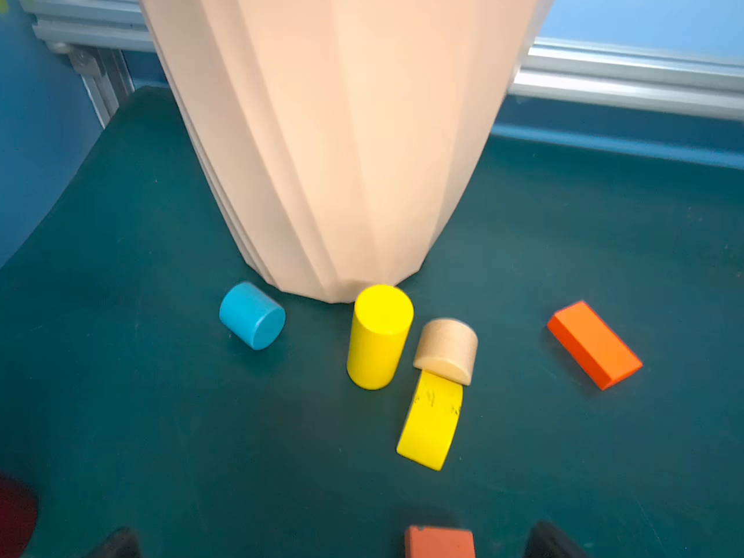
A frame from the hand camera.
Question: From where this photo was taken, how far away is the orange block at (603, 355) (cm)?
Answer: 23.1 centimeters

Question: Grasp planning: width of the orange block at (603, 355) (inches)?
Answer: 1.1 inches

